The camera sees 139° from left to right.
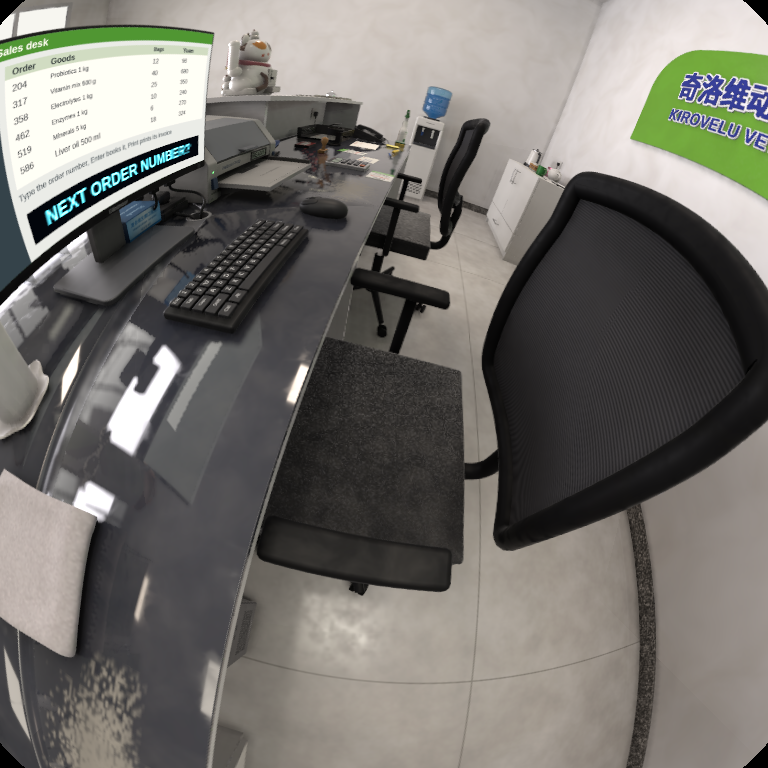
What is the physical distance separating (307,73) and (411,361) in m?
3.957

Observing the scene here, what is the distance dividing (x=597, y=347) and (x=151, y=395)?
21.39 inches

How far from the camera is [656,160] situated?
1.112 m

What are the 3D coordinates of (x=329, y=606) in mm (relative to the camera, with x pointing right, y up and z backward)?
(-160, -655, -765)

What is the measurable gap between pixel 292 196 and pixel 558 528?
0.839 m

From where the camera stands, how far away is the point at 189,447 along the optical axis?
0.249m

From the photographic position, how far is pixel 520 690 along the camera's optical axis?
2.079 ft

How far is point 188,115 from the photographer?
0.358 m

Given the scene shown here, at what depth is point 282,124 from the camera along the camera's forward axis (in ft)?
3.980

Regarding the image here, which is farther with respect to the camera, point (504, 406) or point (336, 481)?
point (504, 406)

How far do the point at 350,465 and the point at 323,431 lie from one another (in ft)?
0.275

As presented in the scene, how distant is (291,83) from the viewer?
2406mm

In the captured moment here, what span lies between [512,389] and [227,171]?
850 millimetres

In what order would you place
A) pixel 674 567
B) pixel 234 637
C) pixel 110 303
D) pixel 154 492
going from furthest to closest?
pixel 674 567 → pixel 234 637 → pixel 110 303 → pixel 154 492

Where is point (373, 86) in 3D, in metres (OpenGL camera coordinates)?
(-0.118, 3.330, -2.438)

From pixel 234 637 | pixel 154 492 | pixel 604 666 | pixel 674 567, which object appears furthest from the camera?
pixel 674 567

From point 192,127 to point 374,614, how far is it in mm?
1292

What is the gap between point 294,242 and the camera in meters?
0.486

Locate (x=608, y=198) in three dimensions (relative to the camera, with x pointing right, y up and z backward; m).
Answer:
(0.329, 0.272, -0.326)

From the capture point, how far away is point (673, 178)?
1.006 meters

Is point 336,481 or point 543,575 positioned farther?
point 543,575

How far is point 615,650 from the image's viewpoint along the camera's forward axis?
0.718m

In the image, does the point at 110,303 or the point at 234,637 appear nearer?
the point at 110,303
